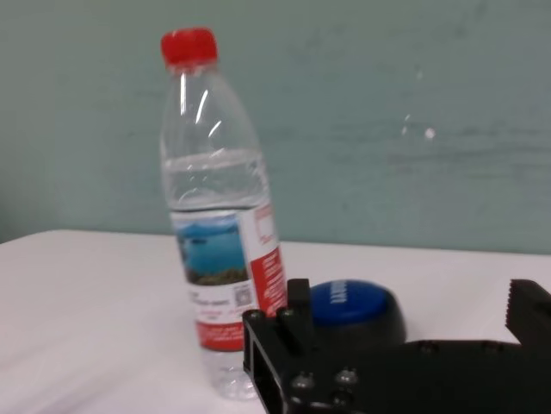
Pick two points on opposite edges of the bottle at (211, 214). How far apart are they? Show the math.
Real span ≈ 5.9 cm
Opposite edges: (172, 221), (270, 204)
Span in pixels = √((270 - 172)² + (221 - 204)²) = 99 px
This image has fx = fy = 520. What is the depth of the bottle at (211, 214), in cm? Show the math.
Depth = focal length · real span / span in pixels = 520 · 5.9 / 99 = 31.0 cm
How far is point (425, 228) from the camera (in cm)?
55.4
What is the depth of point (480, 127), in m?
0.495
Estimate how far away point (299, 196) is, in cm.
63.4
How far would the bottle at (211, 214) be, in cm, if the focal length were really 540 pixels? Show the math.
Depth = focal length · real span / span in pixels = 540 · 5.9 / 99 = 32.2 cm
